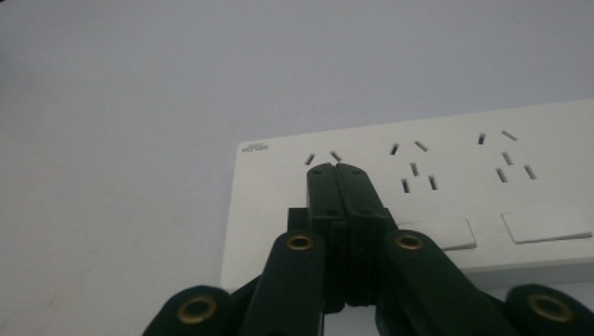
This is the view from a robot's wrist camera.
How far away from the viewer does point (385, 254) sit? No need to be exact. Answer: 7 centimetres
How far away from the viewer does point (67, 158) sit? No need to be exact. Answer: 23 centimetres
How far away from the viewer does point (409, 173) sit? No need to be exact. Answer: 15 centimetres
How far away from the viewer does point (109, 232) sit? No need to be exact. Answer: 19 centimetres
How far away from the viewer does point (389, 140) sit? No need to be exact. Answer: 17 centimetres
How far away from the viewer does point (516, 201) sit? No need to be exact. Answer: 14 centimetres
